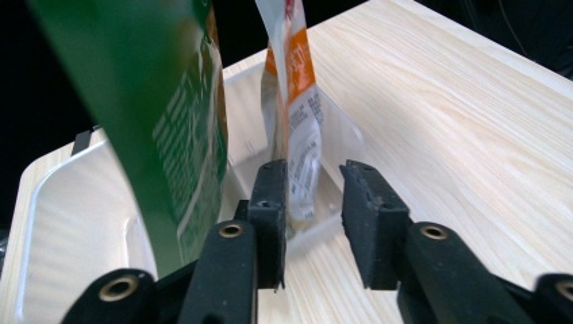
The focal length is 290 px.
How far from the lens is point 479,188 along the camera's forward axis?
0.248 metres

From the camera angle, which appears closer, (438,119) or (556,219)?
(556,219)

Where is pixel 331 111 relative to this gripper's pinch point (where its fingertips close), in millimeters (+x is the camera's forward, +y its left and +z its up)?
(107, -25, 44)

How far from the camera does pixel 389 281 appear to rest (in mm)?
77

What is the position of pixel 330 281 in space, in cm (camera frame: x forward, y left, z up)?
(23.2, -3.5, -9.5)

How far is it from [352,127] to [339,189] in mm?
91

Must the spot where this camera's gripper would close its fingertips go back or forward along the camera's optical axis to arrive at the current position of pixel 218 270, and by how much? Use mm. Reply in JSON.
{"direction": "back", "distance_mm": 55}

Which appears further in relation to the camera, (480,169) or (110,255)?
(110,255)

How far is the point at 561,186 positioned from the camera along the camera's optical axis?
23.4cm

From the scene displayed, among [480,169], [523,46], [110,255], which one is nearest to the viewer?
[480,169]

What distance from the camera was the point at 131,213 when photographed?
0.992 feet

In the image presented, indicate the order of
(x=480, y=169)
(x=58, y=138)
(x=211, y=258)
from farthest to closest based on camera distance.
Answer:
(x=58, y=138)
(x=480, y=169)
(x=211, y=258)

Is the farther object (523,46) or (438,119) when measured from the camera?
(523,46)

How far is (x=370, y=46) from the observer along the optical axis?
0.391 m

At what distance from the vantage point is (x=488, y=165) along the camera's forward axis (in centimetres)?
25.8

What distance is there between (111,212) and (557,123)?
16.87 inches

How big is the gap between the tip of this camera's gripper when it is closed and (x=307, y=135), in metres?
0.106

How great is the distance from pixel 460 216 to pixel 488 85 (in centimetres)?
16.2

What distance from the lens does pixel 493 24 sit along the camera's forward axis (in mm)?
1115

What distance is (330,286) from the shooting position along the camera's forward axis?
0.229m

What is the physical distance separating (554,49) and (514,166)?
112.9 cm

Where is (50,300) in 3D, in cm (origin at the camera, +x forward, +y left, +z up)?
(19.4, 15.6, -9.2)

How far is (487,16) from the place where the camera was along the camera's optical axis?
1.116 meters

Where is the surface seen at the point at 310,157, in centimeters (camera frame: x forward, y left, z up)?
(21.8, -1.8, 0.3)

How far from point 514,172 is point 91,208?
37.6 cm

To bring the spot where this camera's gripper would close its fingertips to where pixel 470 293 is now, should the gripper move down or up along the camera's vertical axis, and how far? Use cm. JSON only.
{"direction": "down", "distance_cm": 1.6}
